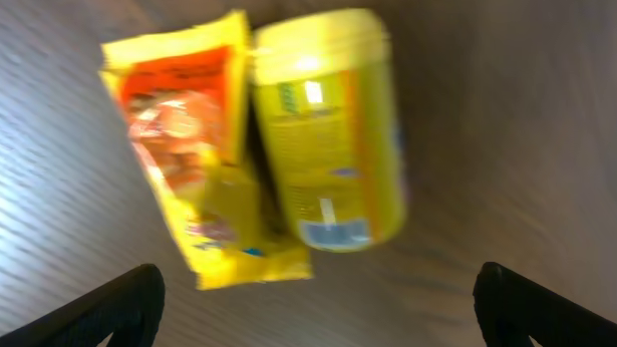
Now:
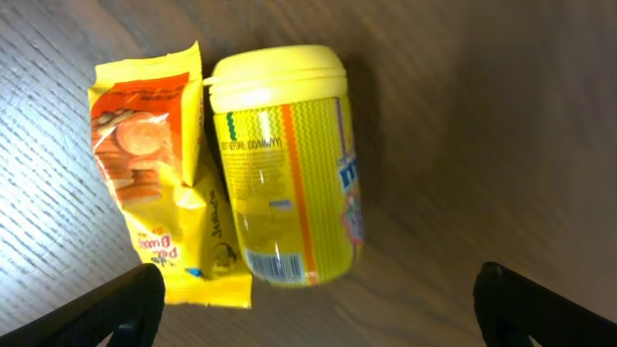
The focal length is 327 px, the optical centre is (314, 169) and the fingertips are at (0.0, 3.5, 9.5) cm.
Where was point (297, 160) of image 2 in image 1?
[358, 127]
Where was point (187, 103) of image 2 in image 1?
[231, 78]
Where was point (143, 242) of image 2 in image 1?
[194, 228]
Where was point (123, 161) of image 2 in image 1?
[165, 146]
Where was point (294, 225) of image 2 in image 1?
[356, 192]
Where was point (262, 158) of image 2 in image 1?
[321, 128]
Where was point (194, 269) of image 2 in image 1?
[249, 249]
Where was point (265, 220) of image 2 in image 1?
[325, 190]
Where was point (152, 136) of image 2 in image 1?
[196, 116]
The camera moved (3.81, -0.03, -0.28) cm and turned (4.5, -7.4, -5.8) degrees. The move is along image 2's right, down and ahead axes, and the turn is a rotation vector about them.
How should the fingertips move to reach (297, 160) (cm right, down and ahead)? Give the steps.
Match in image 1: (358, 127)
Lens distortion: small
With the camera's turn undone = (358, 127) rotated by (-4.5, 7.4, 5.8) degrees = (404, 159)
Shift in x = 404 - 297 = 107 px
Pixels from centre = 404 - 314 = 90 px
Depth = (focal length × move right - pixels from centre × move ahead) / shift = (327 × 3.81 - 90 × (-0.28)) / 107 = (1245.87 - (-25.2)) / 107 = 1271.07 / 107 = 11.9 cm
Right of the camera = (x - centre x) × depth / focal length = (297 - 314) × 11.9 / 327 = -0.6 cm
Down from the camera = (y - centre y) × depth / focal length = (160 - 169) × 11.9 / 327 = -0.3 cm
From the fingertips = (right, down, depth) - fingertips = (-0.6, -0.3, 11.9) - (0.0, 3.5, 9.5) = (-0.6, -3.8, 2.4) cm
Between the fingers? no
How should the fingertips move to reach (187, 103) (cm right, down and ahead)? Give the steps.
Match in image 1: (231, 78)
Lens distortion: small
With the camera's turn undone = (231, 78) rotated by (-4.5, 7.4, 5.8) degrees = (284, 101)
Shift in x = 284 - 187 = 97 px
Pixels from centre = 284 - 314 = -30 px
Depth = (focal length × move right - pixels from centre × move ahead) / shift = (327 × 3.81 - (-30) × (-0.28)) / 97 = (1245.87 - 8.4) / 97 = 1237.47 / 97 = 12.8 cm
Right of the camera = (x - centre x) × depth / focal length = (187 - 314) × 12.8 / 327 = -5.0 cm
Down from the camera = (y - centre y) × depth / focal length = (103 - 169) × 12.8 / 327 = -2.6 cm
From the fingertips = (right, down, depth) - fingertips = (-5.0, -2.6, 12.8) - (0.0, 3.5, 9.5) = (-5.0, -6.1, 3.3) cm
Between the fingers? no
